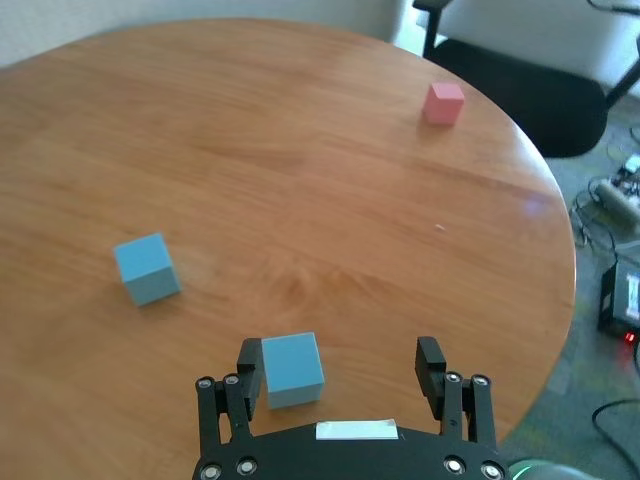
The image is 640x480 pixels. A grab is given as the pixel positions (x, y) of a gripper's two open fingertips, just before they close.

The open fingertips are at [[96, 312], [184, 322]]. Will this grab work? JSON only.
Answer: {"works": false, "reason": "slips"}

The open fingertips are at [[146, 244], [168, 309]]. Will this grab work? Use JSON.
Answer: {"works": true}

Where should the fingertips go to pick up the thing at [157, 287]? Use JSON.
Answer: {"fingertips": [[111, 291], [189, 263]]}

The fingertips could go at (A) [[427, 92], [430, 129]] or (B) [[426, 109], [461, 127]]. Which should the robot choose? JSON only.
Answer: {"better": "A", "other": "finger_hits_object"}

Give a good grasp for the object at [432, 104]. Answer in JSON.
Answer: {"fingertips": [[416, 111], [463, 112]]}

